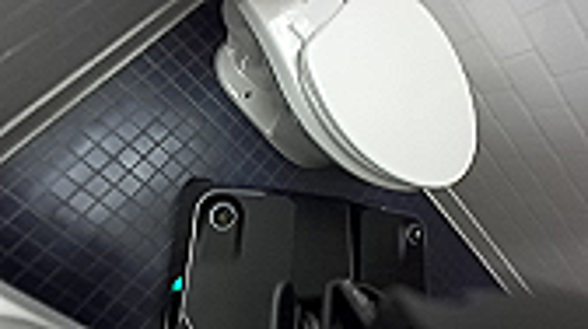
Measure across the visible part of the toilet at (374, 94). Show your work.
Real span: about 64.9 cm
Edge pixels: (229, 94), (467, 94)
Apparent span = 467 - 229 = 238 px
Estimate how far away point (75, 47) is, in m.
0.684
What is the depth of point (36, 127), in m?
0.773
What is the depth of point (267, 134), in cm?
101.7
